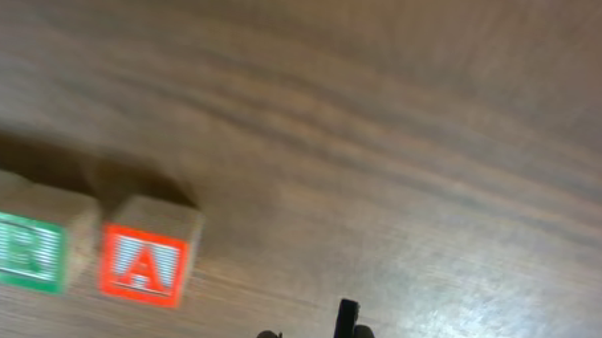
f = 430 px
the block seen at (153, 231) width, estimated:
1.3 inches.
the block seen at (153, 231) z distance from camera:
6.2 inches.
